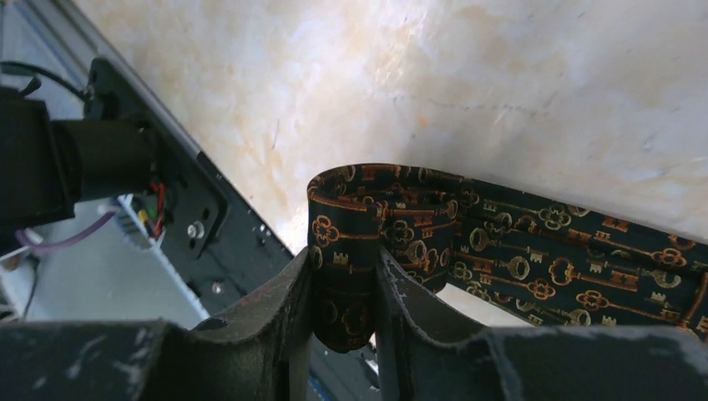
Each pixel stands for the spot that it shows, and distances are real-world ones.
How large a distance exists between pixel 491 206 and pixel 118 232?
0.376 m

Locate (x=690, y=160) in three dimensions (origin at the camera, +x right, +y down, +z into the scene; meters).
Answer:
(0.124, -0.016, 0.132)

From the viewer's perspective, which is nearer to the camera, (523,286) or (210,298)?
(523,286)

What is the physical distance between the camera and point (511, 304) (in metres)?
0.165

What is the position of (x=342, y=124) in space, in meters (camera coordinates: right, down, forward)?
(-0.007, -0.045, 0.209)

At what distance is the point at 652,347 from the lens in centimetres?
3.2

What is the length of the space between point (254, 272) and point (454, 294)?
15.4cm

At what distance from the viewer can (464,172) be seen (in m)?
0.177

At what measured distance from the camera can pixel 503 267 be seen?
0.534ft

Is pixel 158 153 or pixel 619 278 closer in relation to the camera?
pixel 619 278

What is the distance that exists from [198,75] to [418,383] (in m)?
0.274

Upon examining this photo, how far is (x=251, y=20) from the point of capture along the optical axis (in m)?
0.228

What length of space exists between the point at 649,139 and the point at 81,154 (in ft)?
1.054

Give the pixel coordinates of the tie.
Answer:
(543, 258)

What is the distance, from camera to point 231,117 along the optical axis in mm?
257

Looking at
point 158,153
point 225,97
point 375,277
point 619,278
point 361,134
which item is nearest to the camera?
point 375,277

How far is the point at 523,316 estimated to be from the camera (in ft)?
0.540

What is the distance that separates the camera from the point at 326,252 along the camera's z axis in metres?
0.117
